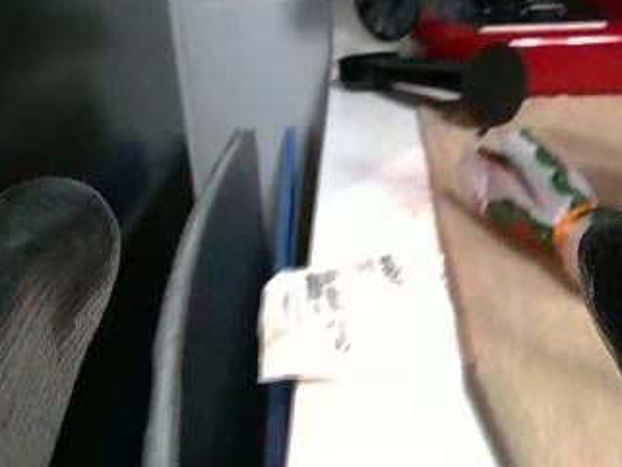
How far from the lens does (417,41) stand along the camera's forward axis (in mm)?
568

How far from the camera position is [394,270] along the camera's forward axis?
0.29 m

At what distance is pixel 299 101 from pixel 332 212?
0.38 meters

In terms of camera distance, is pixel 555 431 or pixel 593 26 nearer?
pixel 555 431

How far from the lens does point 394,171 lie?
393 millimetres

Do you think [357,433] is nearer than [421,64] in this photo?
Yes

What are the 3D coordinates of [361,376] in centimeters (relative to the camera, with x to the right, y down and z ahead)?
(1.4, 4.2, 23.6)

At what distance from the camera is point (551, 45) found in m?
0.48

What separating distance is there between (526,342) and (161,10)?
1.625 feet

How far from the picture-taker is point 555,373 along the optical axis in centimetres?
23.3

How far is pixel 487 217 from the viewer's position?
1.034 ft

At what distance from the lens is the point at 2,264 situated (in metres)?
0.07

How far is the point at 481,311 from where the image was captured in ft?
0.86

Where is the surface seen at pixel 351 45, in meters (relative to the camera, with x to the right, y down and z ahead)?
(0.032, -0.150, 0.624)

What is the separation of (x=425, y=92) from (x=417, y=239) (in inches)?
8.52

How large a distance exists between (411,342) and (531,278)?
5.6cm

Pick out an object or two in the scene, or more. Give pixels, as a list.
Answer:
- tan mat (580, 334)
